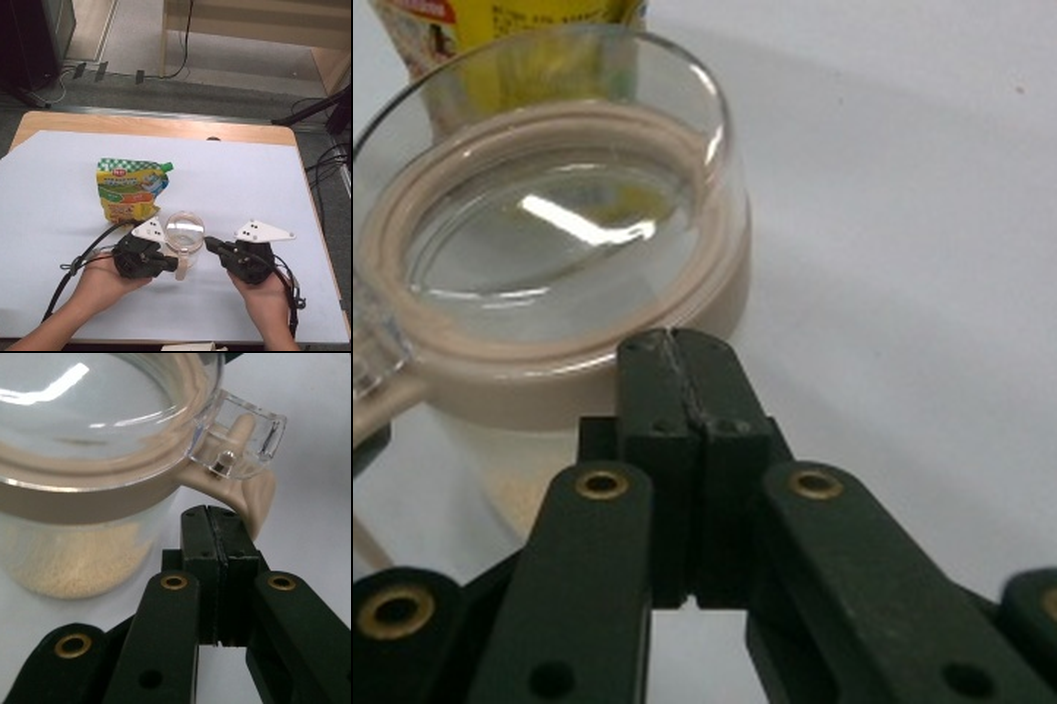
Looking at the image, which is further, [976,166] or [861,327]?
[976,166]

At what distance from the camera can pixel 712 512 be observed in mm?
80

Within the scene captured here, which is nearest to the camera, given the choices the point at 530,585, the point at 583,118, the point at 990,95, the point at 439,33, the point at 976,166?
the point at 530,585

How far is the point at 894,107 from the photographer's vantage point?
0.29m

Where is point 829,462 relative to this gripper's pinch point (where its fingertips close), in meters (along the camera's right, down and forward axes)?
(0.042, 0.023, 0.079)

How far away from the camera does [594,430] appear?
95 millimetres

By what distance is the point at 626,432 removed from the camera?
0.08 meters

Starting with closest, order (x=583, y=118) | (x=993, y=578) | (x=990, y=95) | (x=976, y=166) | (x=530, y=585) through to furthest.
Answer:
(x=530, y=585) → (x=583, y=118) → (x=993, y=578) → (x=976, y=166) → (x=990, y=95)

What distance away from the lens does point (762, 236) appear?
25.0 cm

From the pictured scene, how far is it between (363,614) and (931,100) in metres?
0.30

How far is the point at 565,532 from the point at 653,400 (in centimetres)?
2.7

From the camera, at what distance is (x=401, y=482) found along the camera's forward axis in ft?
0.63

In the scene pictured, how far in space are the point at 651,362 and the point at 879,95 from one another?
0.25 metres

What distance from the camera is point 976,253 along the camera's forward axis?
237 mm

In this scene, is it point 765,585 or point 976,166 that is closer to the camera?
point 765,585

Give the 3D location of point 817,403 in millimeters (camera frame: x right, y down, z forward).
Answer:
(34, 16, 204)

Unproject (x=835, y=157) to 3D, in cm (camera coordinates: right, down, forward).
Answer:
(5.3, -8.2, 27.7)

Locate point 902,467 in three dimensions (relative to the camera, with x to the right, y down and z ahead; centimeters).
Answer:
(5.5, 3.3, 18.9)

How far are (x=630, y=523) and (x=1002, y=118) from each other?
278mm

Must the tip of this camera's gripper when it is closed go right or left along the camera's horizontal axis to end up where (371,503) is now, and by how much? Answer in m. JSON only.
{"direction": "left", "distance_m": 0.099}

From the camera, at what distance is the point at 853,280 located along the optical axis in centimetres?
23.4

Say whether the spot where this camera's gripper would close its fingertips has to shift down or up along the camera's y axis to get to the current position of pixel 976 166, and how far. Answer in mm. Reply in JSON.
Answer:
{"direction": "up", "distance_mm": 82}

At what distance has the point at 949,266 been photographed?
235 millimetres

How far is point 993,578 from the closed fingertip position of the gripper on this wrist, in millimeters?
108

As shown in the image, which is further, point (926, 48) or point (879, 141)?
point (926, 48)

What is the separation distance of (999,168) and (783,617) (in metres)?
0.24

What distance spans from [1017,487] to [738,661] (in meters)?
0.09
